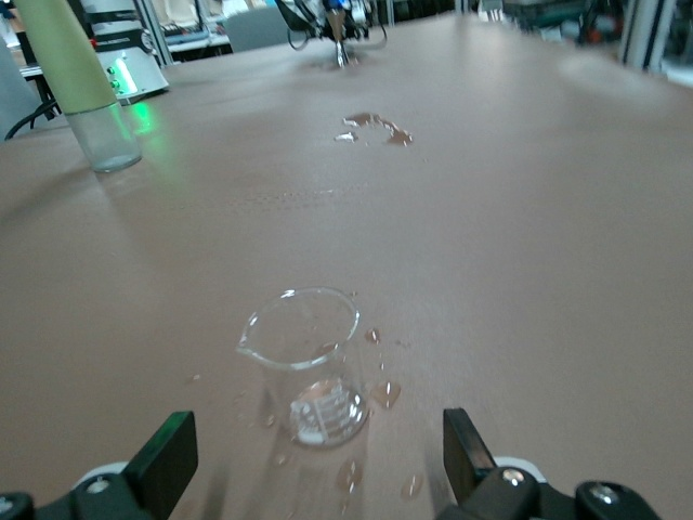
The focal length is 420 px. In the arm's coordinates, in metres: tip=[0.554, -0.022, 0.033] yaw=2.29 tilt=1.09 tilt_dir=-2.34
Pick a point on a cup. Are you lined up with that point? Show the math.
Cup: at (299, 335)
Spot straight below the gripper: (338, 470)
Error right in the image: about -0.026 m
Error up in the image: about 0.089 m
Image right, in the arm's axes = (cos(yaw), sin(yaw)) = (cos(2.29), sin(2.29)) = (-0.659, 0.752)
Image up, in the arm's axes = (-sin(yaw), cos(yaw)) = (-0.752, -0.659)
Move = error right * image right + error up * image up = -0.026 * (-0.659, 0.752) + 0.089 * (-0.752, -0.659) = (-0.050, -0.078) m
Goal = tip + move = (0.554, -0.022) + (-0.050, -0.078) = (0.504, -0.100) m
Length of the move = sqrt((-0.050)^2 + (-0.078)^2) = 0.093 m
Lined up (within 0.02 m)? 0.093 >= 0.02, so no
